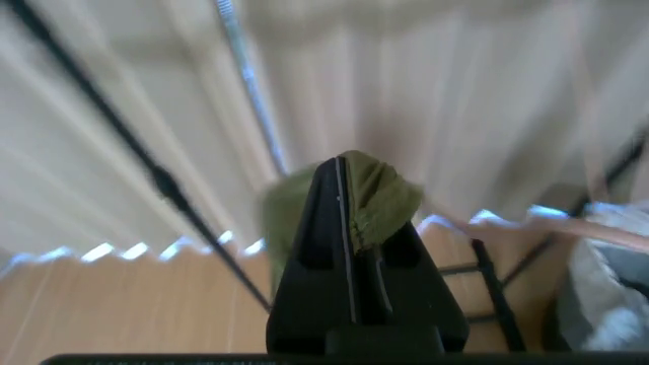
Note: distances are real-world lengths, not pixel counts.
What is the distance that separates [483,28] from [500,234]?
807mm

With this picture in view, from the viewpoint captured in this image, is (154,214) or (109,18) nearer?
(109,18)

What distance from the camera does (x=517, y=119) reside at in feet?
2.515

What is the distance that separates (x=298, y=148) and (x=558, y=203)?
88.8cm

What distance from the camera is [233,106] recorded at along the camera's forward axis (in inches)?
28.73

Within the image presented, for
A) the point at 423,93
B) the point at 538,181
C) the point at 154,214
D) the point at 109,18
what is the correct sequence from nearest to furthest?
the point at 109,18 < the point at 423,93 < the point at 538,181 < the point at 154,214

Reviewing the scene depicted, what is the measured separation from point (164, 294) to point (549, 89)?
1373 mm

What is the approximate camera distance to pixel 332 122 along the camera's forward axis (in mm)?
796

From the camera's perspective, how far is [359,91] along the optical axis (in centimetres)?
69.7

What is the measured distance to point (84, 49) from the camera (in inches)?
24.18

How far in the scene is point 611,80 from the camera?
0.676m

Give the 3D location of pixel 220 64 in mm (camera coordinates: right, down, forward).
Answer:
(-184, -218, 623)

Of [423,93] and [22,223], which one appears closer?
[423,93]

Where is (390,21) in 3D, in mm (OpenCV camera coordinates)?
(135, -296, 617)

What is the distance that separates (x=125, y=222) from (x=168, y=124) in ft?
1.946

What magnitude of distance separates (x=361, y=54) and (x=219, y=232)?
89.2 cm

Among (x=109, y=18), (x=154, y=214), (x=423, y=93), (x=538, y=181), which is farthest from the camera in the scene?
(x=154, y=214)

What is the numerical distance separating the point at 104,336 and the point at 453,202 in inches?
51.96

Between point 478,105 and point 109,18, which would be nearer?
point 109,18

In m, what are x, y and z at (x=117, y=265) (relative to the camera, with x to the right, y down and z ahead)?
(-0.828, 0.350, 1.358)

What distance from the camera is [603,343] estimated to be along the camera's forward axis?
63.1cm

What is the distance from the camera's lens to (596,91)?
70.2 centimetres

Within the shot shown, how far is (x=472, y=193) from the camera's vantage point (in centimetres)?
103.0
